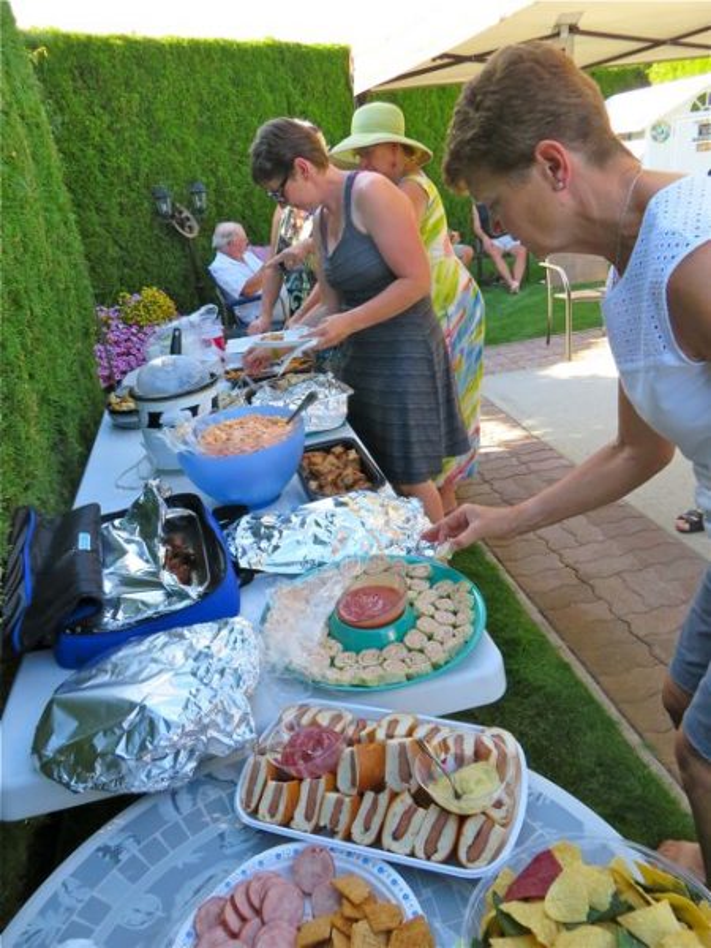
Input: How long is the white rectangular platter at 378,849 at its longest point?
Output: Approximately 0.38 meters.
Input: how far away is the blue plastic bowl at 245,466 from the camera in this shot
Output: Roughly 1.84 meters.
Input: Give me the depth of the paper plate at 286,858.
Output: Approximately 1.17 meters.
